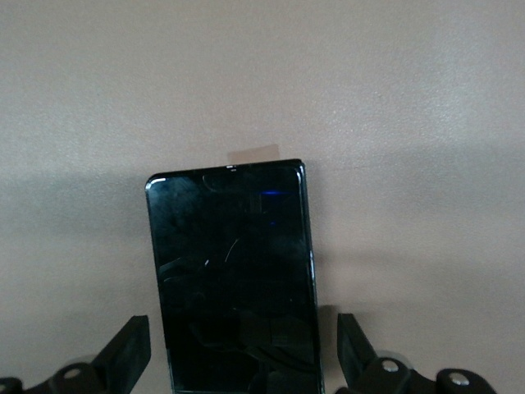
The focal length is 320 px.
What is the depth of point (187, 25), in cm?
14.2
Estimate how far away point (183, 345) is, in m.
0.144
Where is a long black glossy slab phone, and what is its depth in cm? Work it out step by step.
Pixel: (230, 225)
Opposite edges: (159, 290), (314, 275)
Apparent size = √((314 - 159)² + (290 - 275)²) = 156 px
Real size ≈ 6.9 cm
Depth = focal length · real size / apparent size = 320 · 6.9 / 156 = 14.2 cm
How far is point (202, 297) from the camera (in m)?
0.141
